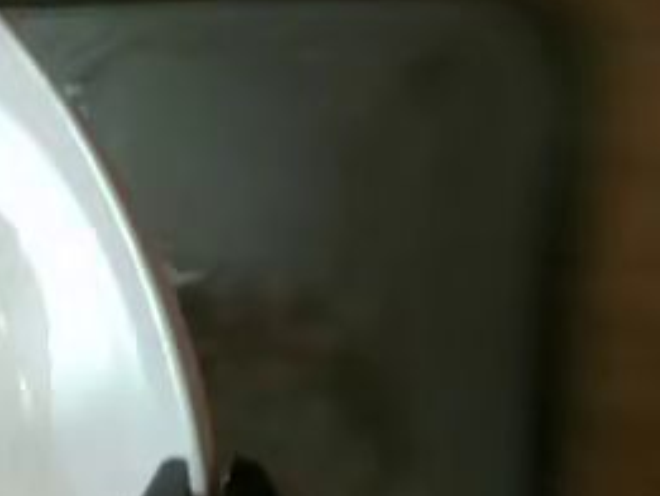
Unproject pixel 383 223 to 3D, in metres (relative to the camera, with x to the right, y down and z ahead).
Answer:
(0.020, -0.010, 0.335)

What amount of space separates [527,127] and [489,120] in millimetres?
14

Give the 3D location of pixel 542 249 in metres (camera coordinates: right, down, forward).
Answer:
(0.078, 0.000, 0.324)

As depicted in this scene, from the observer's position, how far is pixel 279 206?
0.343 m

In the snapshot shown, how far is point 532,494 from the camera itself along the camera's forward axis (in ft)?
1.087

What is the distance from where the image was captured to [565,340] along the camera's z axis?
325 millimetres

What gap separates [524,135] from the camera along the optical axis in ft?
1.057

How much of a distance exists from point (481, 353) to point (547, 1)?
0.136m

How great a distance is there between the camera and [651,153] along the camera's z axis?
12.39 inches

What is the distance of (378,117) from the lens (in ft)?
1.090

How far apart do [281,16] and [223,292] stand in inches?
4.67

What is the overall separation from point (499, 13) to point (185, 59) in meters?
0.129

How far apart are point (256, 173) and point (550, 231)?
0.117 m

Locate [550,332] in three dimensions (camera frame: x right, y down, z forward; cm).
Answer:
(8.1, 3.1, 32.6)

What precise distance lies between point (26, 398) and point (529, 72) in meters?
0.255

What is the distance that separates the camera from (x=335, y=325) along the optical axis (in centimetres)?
34.2

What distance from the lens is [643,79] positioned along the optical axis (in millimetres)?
313

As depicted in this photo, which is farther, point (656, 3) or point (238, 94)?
point (238, 94)

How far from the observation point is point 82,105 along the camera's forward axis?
1.172 feet
